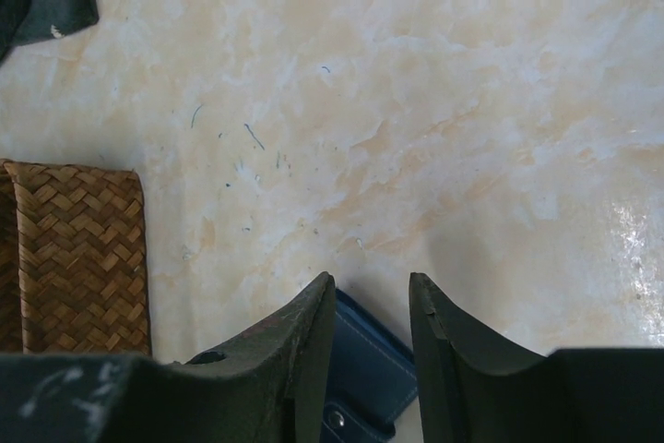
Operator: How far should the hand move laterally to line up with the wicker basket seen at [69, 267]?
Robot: Should be 19.8 centimeters left.
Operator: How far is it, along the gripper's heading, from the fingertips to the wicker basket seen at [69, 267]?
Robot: About 6.2 centimeters along the axis.
